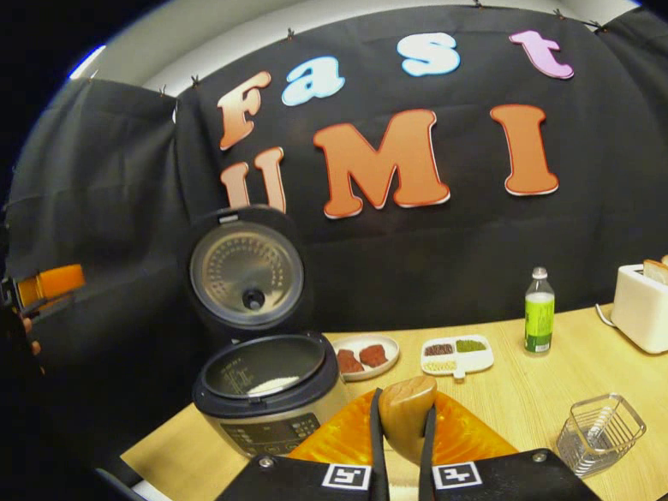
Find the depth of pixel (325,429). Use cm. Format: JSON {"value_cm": 9.4}
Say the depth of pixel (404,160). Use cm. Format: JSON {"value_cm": 69.9}
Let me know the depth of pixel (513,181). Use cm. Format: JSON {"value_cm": 59.4}
